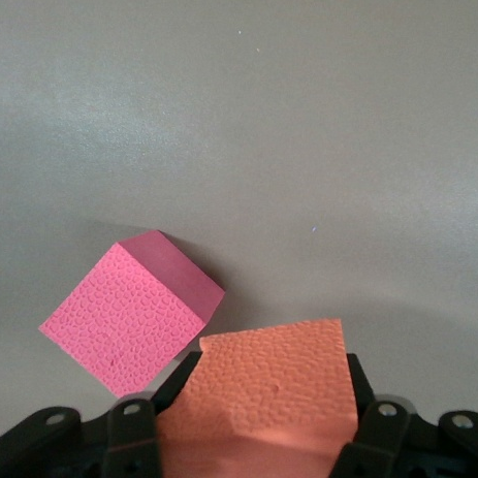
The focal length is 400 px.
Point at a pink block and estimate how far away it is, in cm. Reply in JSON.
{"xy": [145, 301], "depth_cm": 19.6}
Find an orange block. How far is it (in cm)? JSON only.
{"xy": [264, 408], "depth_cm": 10.3}
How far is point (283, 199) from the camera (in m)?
0.25
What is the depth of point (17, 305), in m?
0.26
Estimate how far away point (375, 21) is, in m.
0.24
